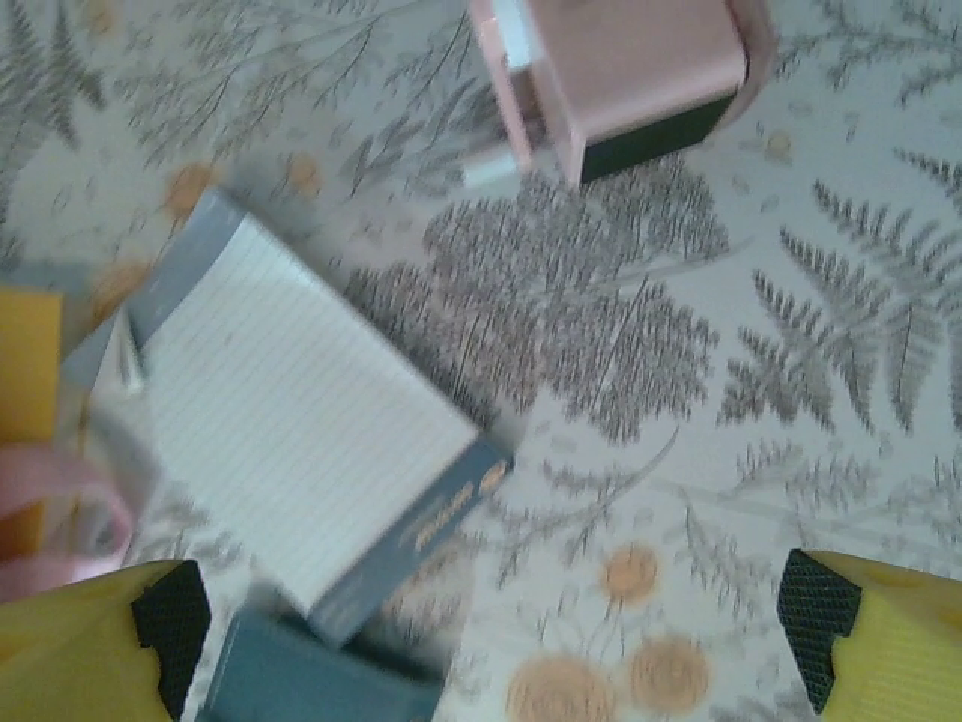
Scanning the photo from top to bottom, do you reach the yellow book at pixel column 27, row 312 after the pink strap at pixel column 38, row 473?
no
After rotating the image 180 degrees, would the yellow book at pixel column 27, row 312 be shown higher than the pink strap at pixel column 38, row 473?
no
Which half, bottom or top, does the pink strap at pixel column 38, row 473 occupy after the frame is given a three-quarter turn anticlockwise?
top
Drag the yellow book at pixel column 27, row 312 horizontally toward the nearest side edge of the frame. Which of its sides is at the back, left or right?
right
